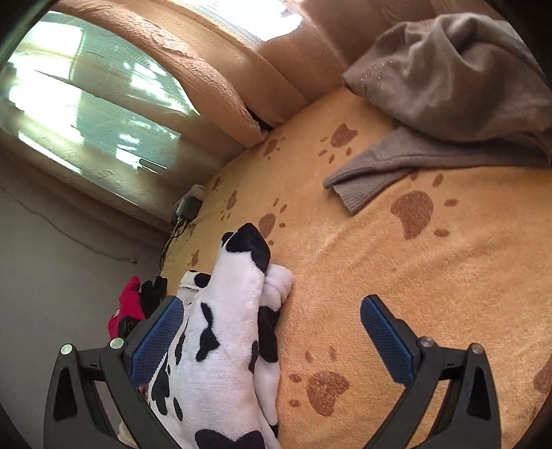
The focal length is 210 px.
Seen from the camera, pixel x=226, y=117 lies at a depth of 12.3 inches.
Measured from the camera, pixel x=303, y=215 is 9.6 inches away.
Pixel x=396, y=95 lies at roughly 5.6 inches from the camera.
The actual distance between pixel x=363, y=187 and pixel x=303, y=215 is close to 3.2 inches.
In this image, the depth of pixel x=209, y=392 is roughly 4.8 inches.
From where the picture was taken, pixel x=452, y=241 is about 4.2 inches away.
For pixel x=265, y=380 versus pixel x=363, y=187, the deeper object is pixel x=363, y=187.
